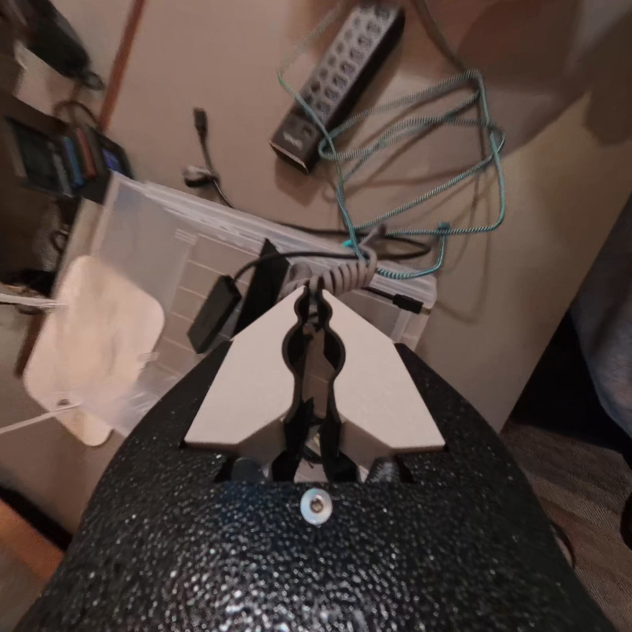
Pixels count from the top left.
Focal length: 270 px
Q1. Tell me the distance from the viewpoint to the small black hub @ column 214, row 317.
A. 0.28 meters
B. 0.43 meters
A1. A

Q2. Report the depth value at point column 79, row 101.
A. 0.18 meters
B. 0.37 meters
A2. B

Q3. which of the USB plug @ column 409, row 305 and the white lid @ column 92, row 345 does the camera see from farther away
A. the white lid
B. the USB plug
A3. A

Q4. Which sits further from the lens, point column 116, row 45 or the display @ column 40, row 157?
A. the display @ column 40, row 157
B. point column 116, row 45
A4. B

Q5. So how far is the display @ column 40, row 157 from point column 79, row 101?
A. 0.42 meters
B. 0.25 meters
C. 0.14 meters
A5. C

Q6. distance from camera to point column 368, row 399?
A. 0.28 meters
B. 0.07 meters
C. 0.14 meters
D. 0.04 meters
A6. B

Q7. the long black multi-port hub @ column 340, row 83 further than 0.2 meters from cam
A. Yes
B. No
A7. A

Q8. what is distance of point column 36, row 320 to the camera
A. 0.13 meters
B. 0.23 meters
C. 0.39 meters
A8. C

